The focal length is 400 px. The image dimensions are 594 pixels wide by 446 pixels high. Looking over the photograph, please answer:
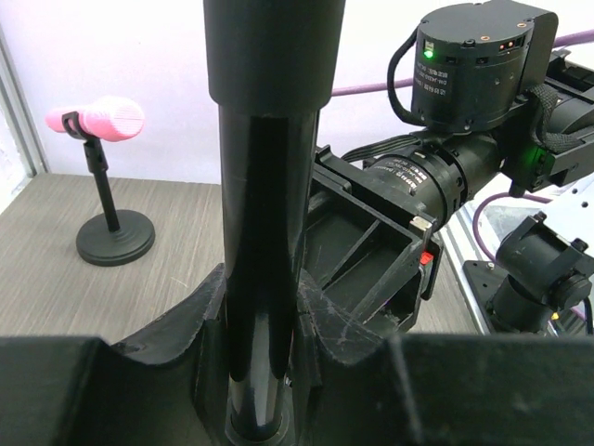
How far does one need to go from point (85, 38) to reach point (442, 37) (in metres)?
0.581

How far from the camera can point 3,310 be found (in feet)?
1.527

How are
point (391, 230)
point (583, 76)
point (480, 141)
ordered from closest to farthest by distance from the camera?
point (391, 230) → point (480, 141) → point (583, 76)

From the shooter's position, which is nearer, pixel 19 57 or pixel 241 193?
pixel 241 193

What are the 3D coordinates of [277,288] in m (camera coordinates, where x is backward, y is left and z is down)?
(-0.102, 0.005, 0.017)

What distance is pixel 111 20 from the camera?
575mm

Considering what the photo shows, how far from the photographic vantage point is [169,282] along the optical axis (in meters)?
0.531

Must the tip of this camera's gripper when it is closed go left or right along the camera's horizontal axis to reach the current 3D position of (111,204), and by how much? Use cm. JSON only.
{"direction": "left", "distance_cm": 24.3}

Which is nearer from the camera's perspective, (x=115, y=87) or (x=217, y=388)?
(x=217, y=388)

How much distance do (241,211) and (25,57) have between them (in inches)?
28.13

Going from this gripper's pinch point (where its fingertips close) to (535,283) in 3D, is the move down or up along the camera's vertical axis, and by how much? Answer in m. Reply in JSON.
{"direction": "down", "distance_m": 0.046}

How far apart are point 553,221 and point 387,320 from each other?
0.316 meters

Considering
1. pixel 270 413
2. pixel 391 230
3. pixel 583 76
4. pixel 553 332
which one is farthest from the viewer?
pixel 553 332

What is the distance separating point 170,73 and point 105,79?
0.110 metres

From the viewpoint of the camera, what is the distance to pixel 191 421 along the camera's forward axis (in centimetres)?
6.8

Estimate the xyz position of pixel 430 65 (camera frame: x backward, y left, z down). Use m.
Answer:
(-0.222, -0.071, -0.085)

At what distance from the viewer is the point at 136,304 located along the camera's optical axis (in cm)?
49.6

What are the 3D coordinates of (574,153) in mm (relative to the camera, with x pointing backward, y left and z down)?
(-260, -171, -43)

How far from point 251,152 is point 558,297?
1.537 feet

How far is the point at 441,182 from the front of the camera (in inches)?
9.33

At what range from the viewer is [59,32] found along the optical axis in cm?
58.3

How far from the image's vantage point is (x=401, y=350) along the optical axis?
0.123 ft

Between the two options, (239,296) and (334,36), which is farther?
(239,296)

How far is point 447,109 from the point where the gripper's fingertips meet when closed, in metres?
0.152

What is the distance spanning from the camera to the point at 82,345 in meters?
0.034

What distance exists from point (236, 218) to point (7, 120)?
74.9 centimetres

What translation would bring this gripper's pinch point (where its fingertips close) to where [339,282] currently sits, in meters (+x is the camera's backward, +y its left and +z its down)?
(-0.040, -0.033, 0.009)
